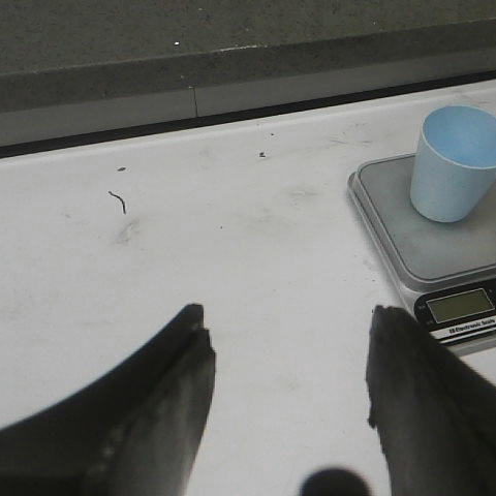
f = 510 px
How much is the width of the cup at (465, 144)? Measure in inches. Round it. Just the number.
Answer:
3
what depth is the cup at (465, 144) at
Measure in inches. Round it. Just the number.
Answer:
18
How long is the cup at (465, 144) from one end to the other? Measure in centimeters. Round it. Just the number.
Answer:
10
